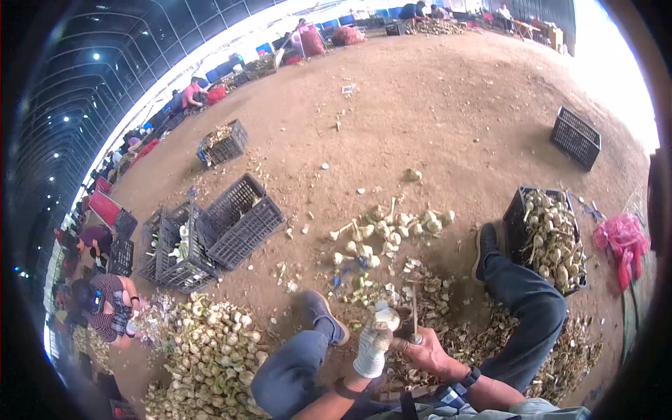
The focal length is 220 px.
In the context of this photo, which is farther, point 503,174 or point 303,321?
point 503,174

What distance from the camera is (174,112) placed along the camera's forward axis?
4.625m

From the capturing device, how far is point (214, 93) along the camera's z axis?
3.690m

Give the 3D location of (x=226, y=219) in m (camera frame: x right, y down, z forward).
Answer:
(-0.685, 0.102, 1.189)

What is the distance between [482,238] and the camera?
0.745 m

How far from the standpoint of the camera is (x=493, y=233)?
27.97 inches

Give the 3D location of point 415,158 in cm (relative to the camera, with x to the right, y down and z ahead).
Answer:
(45.7, -26.6, 120.8)

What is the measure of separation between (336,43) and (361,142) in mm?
3722

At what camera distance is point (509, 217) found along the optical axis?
74.1cm

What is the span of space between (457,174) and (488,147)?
0.379 meters

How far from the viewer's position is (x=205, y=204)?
1.474m

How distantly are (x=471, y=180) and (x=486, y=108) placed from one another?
0.890 metres

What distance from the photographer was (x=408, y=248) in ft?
2.909

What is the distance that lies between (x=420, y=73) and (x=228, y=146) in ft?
6.816

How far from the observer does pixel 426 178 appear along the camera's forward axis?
1105mm

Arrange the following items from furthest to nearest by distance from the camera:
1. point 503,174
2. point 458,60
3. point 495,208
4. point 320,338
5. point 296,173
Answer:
point 458,60, point 296,173, point 503,174, point 495,208, point 320,338

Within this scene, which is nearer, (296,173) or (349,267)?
(349,267)

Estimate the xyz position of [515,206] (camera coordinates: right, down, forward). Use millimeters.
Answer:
(749, 17, 681)

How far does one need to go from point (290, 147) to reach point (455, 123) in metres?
1.261

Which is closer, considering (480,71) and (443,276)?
(443,276)

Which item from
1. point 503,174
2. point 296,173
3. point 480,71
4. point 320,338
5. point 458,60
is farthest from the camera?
point 458,60

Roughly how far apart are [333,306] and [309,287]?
0.445 ft

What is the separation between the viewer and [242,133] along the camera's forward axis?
1795 millimetres
